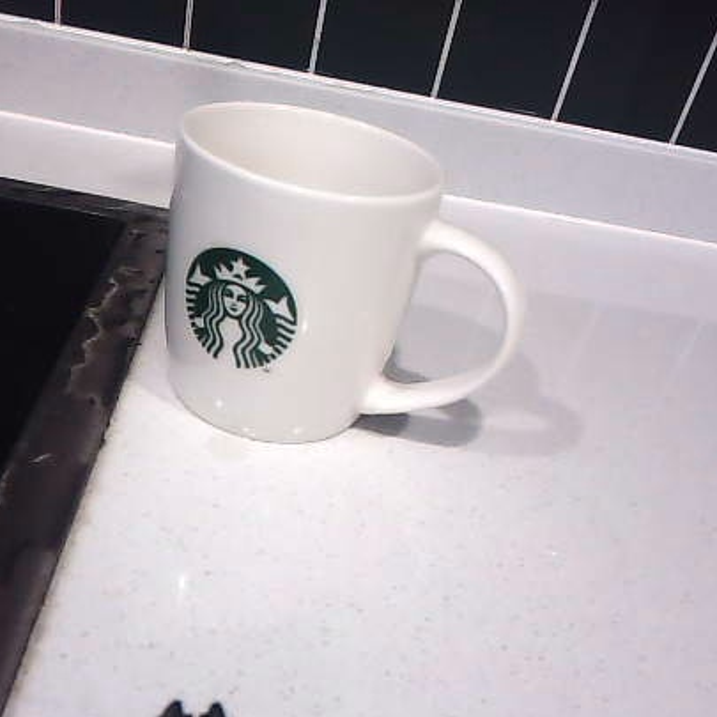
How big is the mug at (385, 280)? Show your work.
True span ≈ 11.3 cm
Edges: (166, 264), (521, 291)
Span in the image = √((521 − 166)² + (291 − 264)²) = 356 px
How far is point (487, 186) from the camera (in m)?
0.514
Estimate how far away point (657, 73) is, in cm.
49.0
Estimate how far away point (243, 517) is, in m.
0.245
